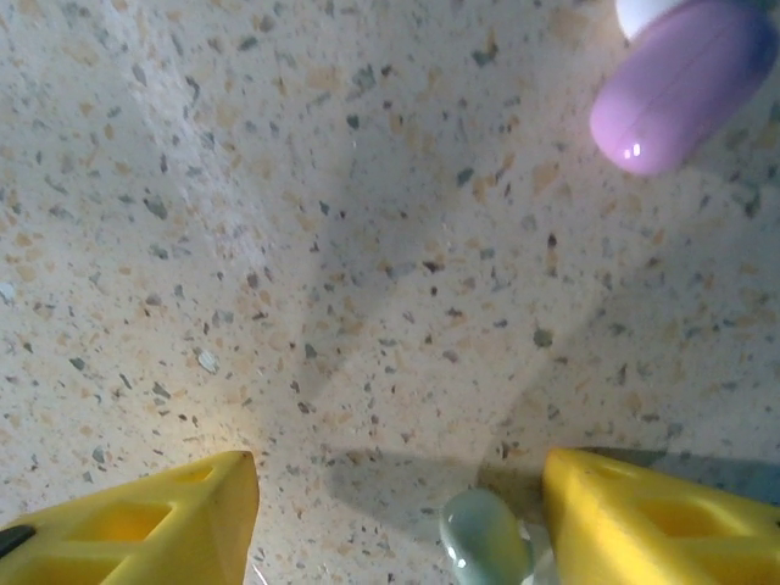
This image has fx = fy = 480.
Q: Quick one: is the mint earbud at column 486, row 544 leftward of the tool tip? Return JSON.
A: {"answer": false}
